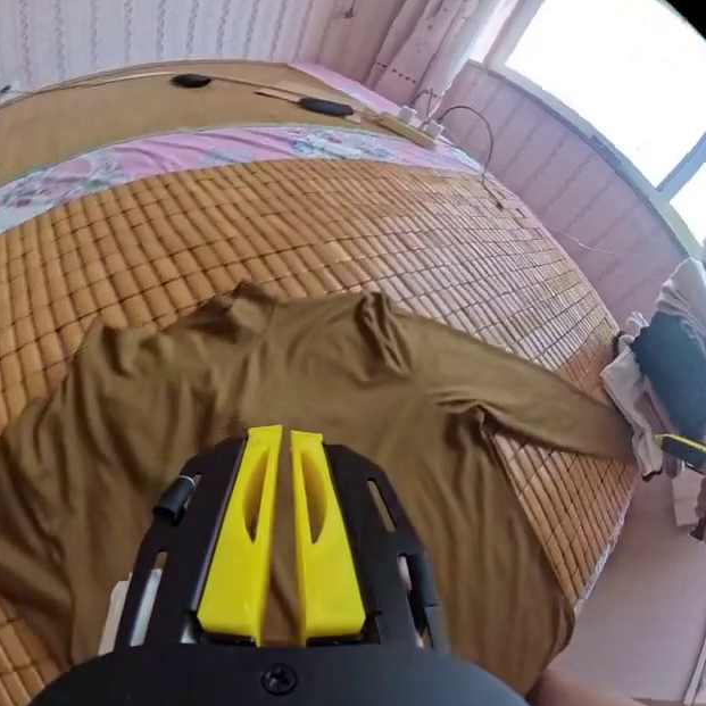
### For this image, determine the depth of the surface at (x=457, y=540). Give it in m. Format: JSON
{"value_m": 0.27}

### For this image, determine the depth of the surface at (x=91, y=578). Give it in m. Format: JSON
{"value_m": 0.14}

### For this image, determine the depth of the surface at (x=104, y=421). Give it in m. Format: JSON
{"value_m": 0.20}

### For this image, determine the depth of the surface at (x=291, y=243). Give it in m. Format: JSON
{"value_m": 0.40}

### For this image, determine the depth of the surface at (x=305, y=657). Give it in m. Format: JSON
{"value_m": 0.04}

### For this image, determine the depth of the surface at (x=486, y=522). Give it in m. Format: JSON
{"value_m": 0.29}

